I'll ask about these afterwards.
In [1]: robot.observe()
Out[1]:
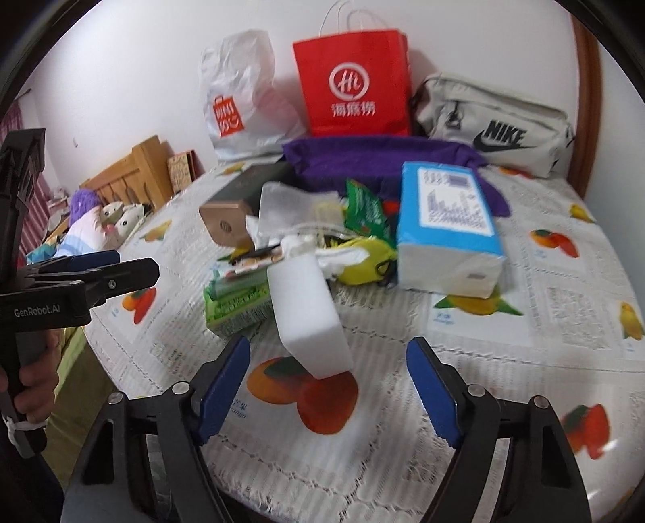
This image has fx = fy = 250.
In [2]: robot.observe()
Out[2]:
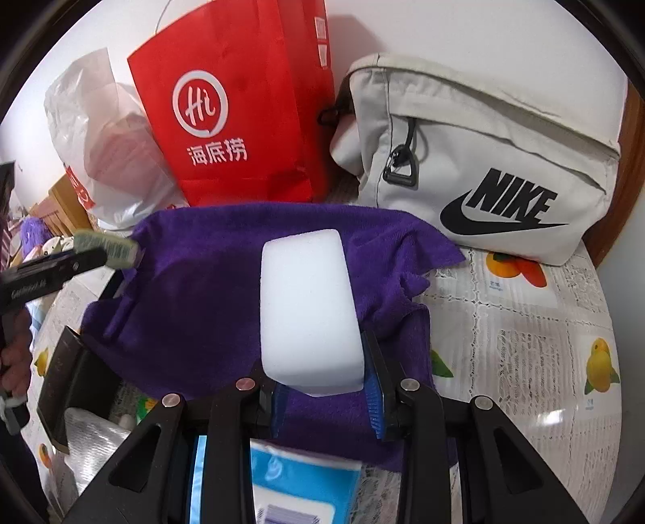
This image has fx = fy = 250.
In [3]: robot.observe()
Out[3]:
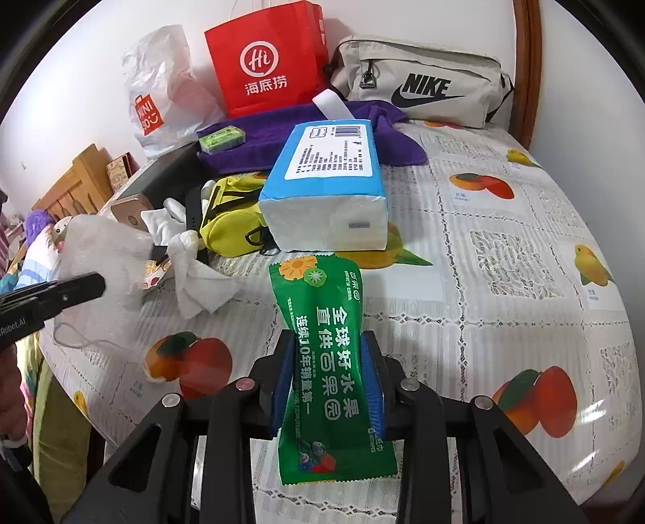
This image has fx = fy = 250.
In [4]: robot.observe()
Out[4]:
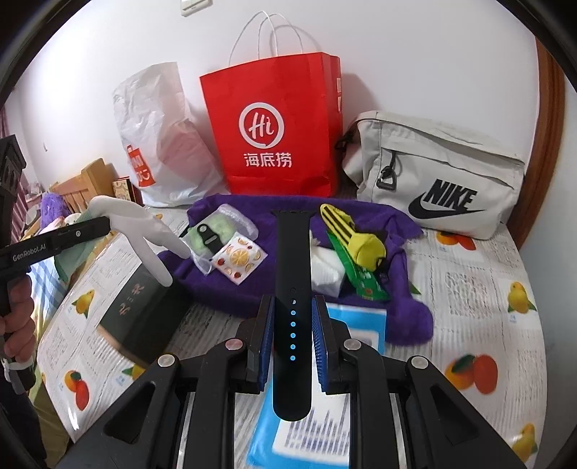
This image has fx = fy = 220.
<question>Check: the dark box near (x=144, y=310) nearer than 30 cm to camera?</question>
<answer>yes</answer>
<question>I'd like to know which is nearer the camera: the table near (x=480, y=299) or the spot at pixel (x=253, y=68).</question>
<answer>table near (x=480, y=299)</answer>
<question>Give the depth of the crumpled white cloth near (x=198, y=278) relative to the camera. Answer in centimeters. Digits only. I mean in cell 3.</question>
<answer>18</answer>
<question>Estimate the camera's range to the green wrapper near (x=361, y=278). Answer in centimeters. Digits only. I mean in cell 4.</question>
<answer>24</answer>
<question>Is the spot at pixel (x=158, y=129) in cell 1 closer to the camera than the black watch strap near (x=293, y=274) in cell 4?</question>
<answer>no</answer>
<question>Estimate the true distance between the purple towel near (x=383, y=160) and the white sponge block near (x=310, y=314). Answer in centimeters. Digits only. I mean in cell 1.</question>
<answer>39</answer>
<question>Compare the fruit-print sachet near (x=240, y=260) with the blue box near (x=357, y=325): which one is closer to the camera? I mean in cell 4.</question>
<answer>blue box</answer>
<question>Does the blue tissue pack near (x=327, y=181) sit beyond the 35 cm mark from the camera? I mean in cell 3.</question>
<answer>no</answer>
